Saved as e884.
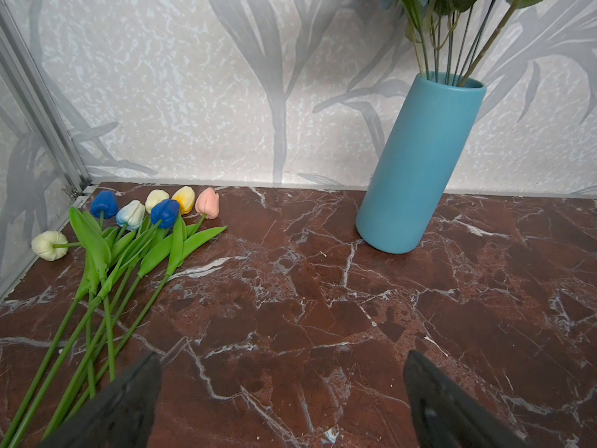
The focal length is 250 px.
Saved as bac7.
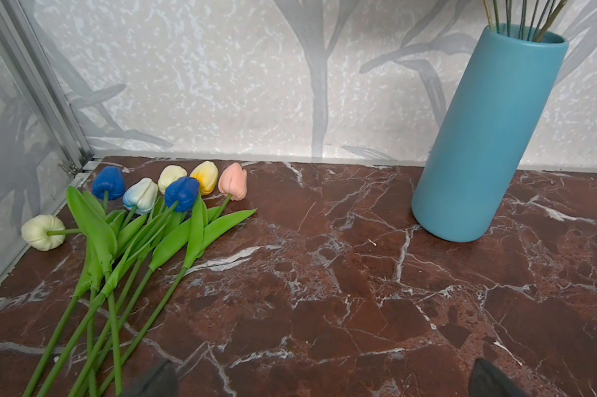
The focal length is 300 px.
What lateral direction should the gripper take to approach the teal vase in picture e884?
right
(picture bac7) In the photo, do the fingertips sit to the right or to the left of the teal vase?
left
